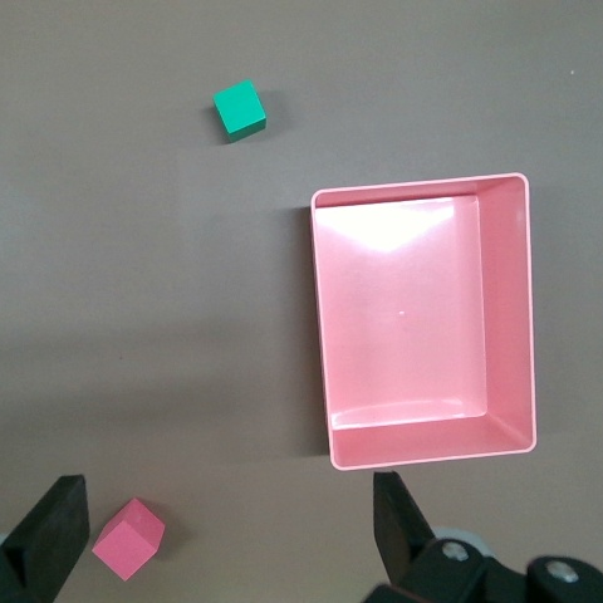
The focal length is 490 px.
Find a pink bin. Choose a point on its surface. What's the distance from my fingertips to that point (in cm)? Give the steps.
Where the fingertips would meet: at (230, 480), depth ≈ 16.4 cm
Pink bin: at (423, 263), depth ≈ 63.6 cm
Ahead = object depth - fingertip depth = 63.6 - 16.4 = 47.2 cm
Right of the fingertips ≈ 22.2 cm
Down from the fingertips ≈ -11.3 cm
Total distance = √(ahead² + right² + down²) = √(47.2² + 22.2² + (-11.3)²) = 53.4 cm
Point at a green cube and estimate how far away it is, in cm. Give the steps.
Pixel: (239, 106)
Edges: (221, 118), (259, 103)
Apparent size = √((259 - 221)² + (118 - 103)²) = 41 px
True size ≈ 4.7 cm
Depth = focal length × true size / apparent size = 490 × 4.7 / 41 = 56.2 cm
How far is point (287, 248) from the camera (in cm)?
63.3
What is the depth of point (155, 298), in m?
0.637
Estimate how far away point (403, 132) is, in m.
0.618
